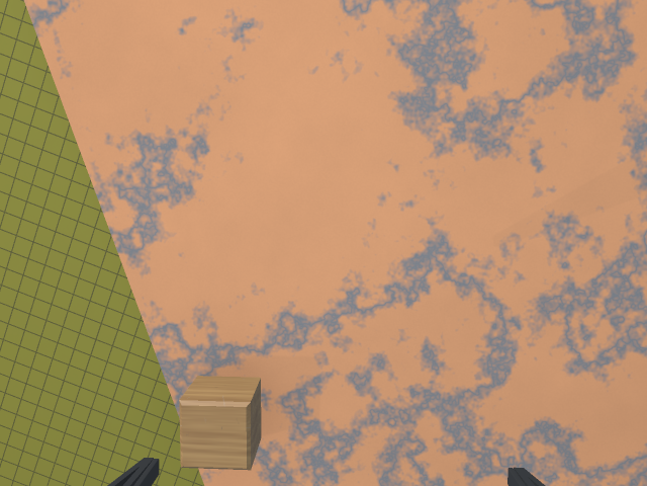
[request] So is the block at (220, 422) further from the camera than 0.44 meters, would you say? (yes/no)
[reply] No.
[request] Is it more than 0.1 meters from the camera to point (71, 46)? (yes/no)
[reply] Yes.
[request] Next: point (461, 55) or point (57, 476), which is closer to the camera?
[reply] Point (461, 55).
